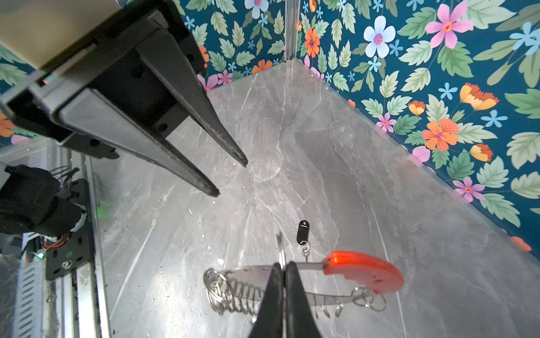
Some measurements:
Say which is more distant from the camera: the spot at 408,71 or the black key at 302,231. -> The spot at 408,71 is the farther one.
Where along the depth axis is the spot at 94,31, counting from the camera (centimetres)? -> Close to 10.0cm.
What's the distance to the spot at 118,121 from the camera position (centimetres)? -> Its depth is about 9.7cm.
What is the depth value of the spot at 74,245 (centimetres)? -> Around 36.6cm.
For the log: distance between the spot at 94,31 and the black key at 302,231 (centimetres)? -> About 38.5cm.
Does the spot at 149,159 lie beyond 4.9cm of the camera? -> Yes.
